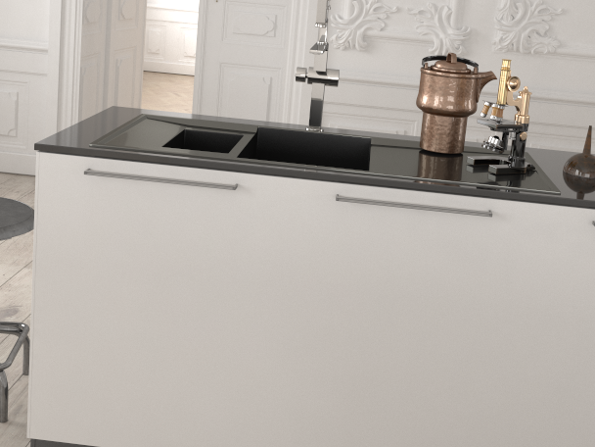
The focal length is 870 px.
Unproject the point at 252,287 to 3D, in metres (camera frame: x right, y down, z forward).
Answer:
(-0.11, 0.16, 2.18)

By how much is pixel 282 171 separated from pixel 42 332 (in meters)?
0.75

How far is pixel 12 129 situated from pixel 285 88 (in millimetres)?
1661

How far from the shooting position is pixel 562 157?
2533 millimetres

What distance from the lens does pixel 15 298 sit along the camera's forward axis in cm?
348

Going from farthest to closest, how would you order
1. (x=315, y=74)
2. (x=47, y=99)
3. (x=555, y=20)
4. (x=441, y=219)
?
1. (x=47, y=99)
2. (x=555, y=20)
3. (x=315, y=74)
4. (x=441, y=219)

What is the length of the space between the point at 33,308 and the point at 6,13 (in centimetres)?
327

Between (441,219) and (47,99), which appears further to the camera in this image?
(47,99)

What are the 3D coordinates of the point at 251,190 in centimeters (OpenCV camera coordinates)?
(-11, -8, 211)

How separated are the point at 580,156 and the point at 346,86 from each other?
271 cm

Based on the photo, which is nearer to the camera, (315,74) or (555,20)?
(315,74)

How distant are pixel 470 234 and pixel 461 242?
0.09 ft

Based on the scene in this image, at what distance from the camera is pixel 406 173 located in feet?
7.19

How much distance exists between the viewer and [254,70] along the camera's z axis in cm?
553

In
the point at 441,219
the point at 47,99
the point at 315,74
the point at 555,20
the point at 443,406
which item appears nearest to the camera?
the point at 441,219

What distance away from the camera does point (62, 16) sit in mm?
4950

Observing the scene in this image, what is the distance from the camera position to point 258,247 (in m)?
2.15

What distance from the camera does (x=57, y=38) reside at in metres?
4.97

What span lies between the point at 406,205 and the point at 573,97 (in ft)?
10.2

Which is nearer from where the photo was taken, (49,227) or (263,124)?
(49,227)

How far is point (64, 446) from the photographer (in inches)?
92.8

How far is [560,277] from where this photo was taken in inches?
82.7

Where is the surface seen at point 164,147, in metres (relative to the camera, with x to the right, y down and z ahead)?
(-0.34, -0.20, 2.25)
